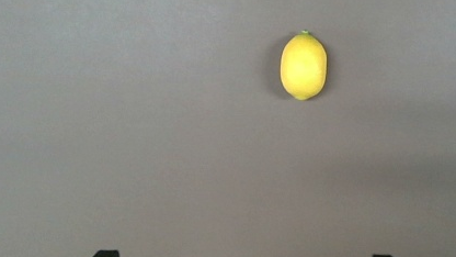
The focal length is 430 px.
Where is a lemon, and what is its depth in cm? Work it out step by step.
Position in the image: (305, 59)
Edges: (303, 31), (303, 99)
Size in the image = 99 - 31 = 68 px
Physical size ≈ 9.2 cm
Distance from the camera = focal length × physical size / size in the image = 430 × 9.2 / 68 = 58.2 cm
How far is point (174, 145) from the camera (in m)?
0.628
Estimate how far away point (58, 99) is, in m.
0.620
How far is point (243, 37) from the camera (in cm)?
60.7
